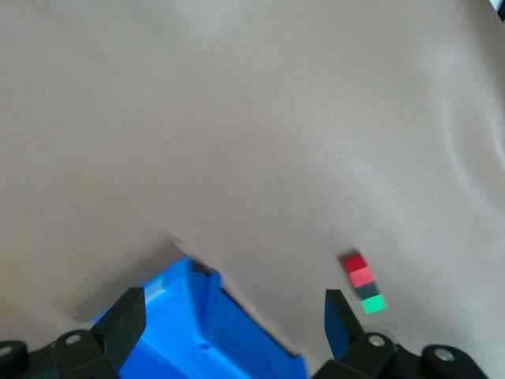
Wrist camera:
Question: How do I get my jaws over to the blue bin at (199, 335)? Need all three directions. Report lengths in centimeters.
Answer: 6.0 centimetres left, then 13.7 centimetres down, then 20.8 centimetres forward.

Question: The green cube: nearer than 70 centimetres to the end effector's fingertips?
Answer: Yes.

